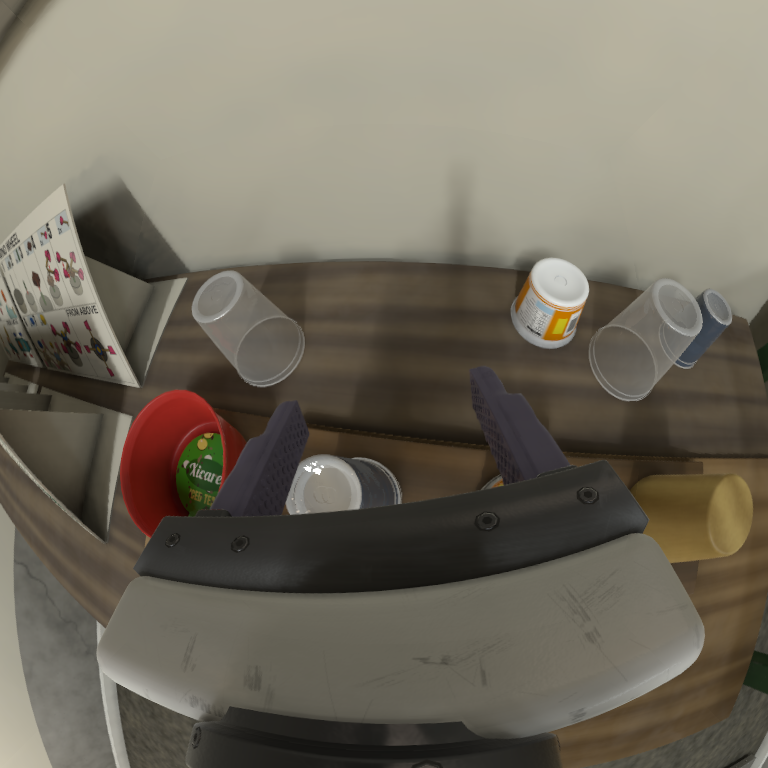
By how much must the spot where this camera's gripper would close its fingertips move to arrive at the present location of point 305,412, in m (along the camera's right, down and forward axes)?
(-0.082, 0.021, 0.184)

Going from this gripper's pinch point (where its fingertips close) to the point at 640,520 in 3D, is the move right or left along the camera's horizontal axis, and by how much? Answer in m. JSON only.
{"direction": "right", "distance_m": 0.045}

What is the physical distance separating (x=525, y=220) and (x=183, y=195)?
0.43m

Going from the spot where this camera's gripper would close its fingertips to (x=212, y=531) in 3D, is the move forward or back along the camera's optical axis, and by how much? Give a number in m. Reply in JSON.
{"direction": "back", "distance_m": 0.088}

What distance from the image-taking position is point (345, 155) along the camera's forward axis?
279 mm

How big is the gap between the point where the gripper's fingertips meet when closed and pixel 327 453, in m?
0.15

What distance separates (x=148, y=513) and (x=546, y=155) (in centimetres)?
52.2

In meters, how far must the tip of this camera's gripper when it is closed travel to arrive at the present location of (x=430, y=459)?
0.14

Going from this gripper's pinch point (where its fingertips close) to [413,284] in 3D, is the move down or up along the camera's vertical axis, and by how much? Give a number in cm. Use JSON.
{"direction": "up", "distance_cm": 12.5}

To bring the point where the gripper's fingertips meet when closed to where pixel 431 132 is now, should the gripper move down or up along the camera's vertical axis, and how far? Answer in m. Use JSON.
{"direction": "up", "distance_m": 0.239}

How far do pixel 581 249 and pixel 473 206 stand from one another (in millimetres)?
146

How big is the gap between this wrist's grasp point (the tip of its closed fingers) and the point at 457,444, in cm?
15.7

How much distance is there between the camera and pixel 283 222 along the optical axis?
0.38 metres

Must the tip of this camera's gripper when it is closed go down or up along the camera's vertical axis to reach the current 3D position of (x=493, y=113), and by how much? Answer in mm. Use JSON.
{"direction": "up", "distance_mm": 242}

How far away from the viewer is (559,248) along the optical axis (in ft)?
1.12

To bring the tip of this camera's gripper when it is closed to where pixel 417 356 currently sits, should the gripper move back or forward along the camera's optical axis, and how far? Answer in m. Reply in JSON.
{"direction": "forward", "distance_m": 0.187}

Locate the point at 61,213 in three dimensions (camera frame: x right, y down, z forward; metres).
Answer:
(-0.388, -0.205, 0.223)

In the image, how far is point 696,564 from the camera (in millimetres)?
181

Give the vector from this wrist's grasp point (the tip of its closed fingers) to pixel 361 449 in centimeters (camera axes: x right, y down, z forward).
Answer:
(-2.0, 4.8, 13.0)

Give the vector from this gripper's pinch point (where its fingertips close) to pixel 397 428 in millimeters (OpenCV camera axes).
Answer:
(12, 34, 162)
